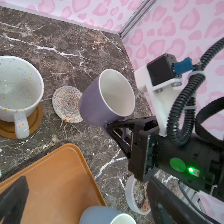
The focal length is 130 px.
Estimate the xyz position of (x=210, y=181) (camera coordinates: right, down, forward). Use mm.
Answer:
(92, 63, 144)

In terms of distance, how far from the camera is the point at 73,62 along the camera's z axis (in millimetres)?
400

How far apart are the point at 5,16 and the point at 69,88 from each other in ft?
0.829

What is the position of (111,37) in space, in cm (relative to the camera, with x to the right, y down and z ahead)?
(-0.7, -32.9, 60.0)

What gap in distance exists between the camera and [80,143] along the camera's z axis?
328 millimetres

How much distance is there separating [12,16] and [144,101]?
0.548 metres

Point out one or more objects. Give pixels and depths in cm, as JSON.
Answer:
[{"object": "speckled white mug", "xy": [11, 91], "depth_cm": 23.6}, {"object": "lavender mug", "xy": [96, 104], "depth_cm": 21.5}, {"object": "cream woven coaster", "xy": [65, 103], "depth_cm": 32.6}]

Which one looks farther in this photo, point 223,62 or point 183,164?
point 223,62

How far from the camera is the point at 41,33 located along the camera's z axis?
352 mm

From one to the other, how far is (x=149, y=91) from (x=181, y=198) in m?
0.533

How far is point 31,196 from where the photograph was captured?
0.219 metres

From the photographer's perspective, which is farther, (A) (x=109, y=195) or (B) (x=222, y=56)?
(B) (x=222, y=56)

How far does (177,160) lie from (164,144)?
20 millimetres

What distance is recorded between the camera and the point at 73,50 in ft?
1.363

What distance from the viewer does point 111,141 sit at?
400 millimetres

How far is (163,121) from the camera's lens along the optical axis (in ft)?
0.560

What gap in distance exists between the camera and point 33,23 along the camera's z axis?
1.127ft

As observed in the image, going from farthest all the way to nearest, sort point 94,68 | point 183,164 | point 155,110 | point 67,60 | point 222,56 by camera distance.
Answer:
point 222,56 → point 94,68 → point 67,60 → point 155,110 → point 183,164
